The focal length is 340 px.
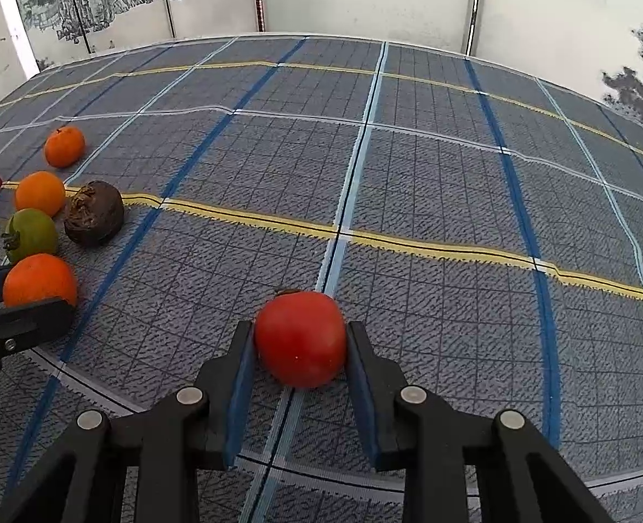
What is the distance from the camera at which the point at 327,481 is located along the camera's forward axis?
0.318 feet

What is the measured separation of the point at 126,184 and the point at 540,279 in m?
0.25

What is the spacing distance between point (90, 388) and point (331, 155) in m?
0.18

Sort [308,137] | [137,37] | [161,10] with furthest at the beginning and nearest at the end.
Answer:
[137,37] > [161,10] > [308,137]

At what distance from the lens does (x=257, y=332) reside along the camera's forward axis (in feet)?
0.36

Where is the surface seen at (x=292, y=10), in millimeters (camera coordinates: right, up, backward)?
(-57, 578, -619)

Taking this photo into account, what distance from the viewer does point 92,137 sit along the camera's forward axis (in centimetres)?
23.3

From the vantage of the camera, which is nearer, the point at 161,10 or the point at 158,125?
the point at 158,125

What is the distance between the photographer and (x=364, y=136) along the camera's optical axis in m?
0.22

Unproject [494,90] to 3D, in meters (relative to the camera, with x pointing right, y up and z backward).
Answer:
(0.182, 0.172, -0.282)

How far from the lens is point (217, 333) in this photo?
13.0 centimetres

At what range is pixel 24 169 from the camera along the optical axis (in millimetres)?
215

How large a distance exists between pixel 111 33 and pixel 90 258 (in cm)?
136.0

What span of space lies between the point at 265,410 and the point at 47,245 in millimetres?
153

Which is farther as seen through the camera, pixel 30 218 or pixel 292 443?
pixel 30 218

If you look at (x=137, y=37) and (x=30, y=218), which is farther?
(x=137, y=37)

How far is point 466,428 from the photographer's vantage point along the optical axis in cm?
6.6

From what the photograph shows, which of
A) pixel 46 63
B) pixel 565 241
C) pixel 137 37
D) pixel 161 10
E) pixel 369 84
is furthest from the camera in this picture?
pixel 46 63

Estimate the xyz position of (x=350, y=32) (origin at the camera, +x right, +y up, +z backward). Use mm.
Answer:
(74, 517, -637)

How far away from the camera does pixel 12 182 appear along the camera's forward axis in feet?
0.67

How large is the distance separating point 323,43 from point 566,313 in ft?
1.27

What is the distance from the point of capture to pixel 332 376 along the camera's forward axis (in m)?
0.11

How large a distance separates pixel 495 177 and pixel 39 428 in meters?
0.28
